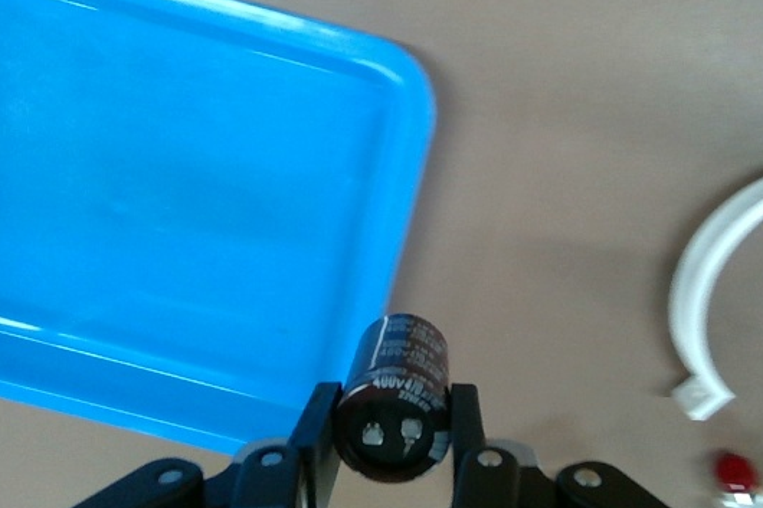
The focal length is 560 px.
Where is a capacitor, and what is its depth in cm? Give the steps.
Pixel: (390, 413)
Edges: (343, 397), (447, 397)
Size in pixels = 447 − 343 = 104 px
True size ≈ 2.6 cm
Distance = focal length × true size ÷ size in pixels = 560 × 2.6 ÷ 104 = 14.0 cm
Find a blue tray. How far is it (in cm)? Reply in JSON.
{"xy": [192, 161], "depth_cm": 31.8}
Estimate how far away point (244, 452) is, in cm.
12.7
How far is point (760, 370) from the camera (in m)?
0.347
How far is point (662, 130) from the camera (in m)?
0.303
